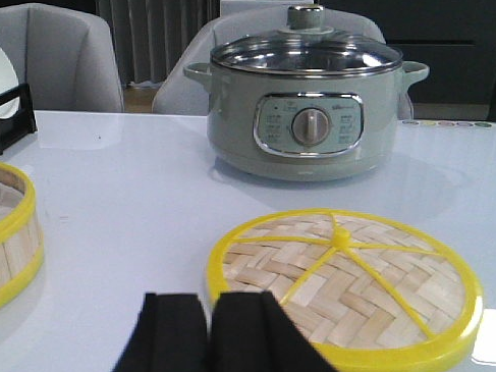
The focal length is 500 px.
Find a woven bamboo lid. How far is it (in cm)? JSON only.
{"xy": [382, 297], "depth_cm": 36.7}
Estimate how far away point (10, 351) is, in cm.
36.8
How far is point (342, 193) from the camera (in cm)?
59.6
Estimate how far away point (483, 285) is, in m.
0.433
